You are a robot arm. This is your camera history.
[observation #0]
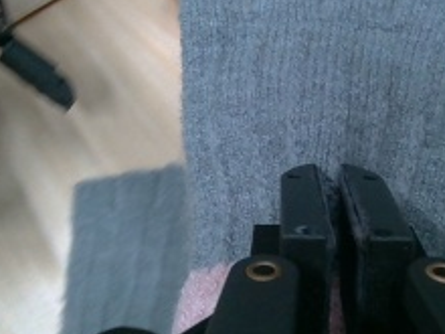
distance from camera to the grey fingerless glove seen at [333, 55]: 11.9 cm
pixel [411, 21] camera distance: 11.2 cm
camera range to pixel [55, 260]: 23.5 cm
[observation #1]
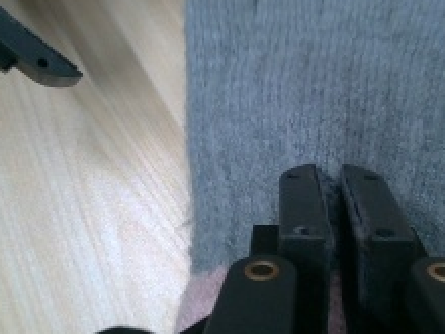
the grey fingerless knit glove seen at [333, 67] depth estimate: 12.0 cm
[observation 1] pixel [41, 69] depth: 15.3 cm
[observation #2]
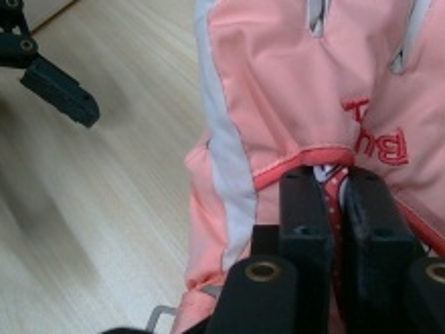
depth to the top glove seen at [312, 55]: 10.2 cm
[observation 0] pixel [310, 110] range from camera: 12.1 cm
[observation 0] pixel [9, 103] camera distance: 29.4 cm
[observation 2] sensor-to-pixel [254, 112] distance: 10.5 cm
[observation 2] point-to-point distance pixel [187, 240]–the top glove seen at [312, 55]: 14.2 cm
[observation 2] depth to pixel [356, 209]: 8.2 cm
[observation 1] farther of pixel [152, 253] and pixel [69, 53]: Pixel [69, 53]
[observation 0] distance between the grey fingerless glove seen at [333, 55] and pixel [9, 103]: 23.9 cm
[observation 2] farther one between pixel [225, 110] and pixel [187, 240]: Pixel [187, 240]
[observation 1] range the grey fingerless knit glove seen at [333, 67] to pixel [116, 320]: 11.3 cm
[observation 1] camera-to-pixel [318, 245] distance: 6.9 cm
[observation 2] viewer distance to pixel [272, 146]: 10.6 cm
